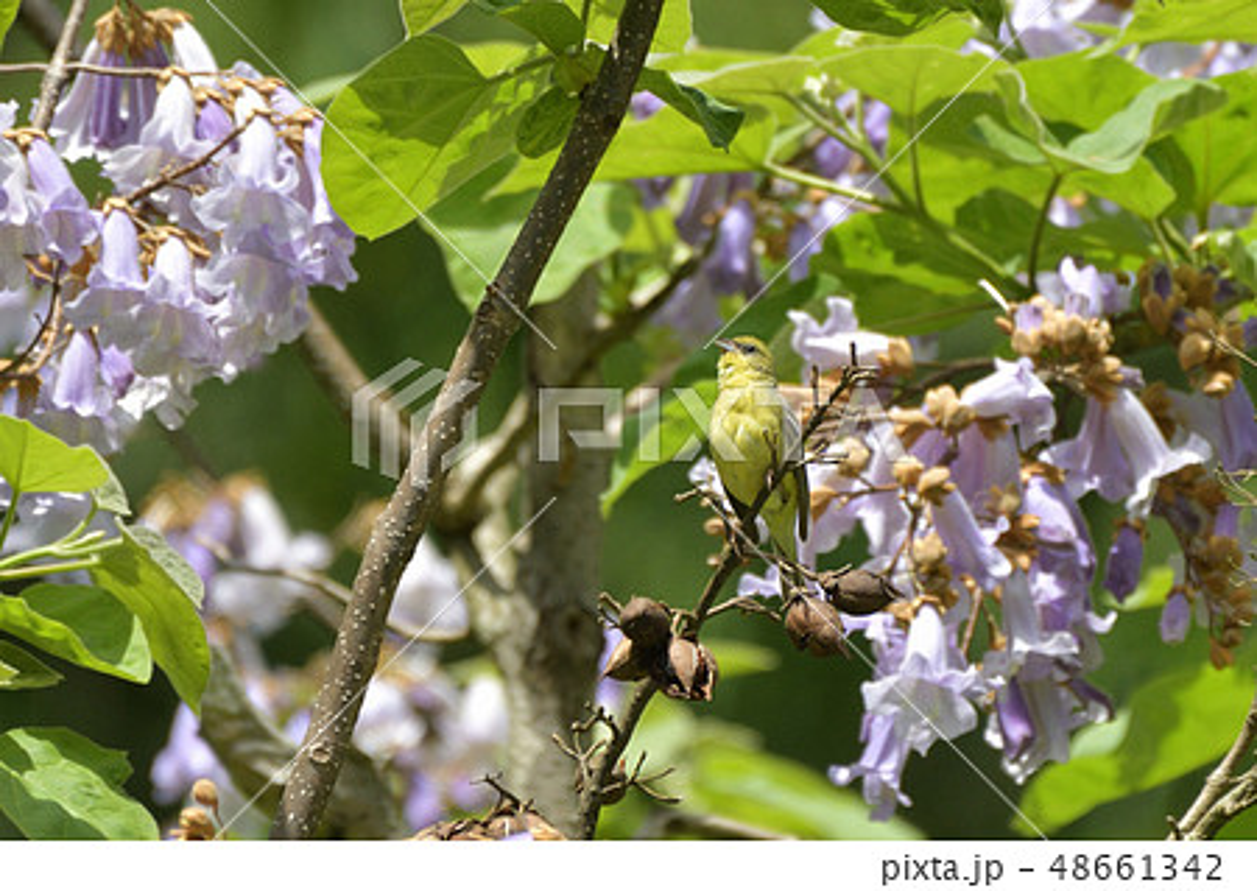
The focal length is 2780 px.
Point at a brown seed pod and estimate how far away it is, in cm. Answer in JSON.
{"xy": [858, 590], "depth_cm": 114.5}
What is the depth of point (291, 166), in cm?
144.6
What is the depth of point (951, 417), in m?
1.46
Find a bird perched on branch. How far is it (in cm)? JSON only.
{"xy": [758, 442], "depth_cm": 131.3}
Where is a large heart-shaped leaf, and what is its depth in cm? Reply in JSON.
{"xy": [160, 604], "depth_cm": 130.9}
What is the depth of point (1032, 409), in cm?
147.6
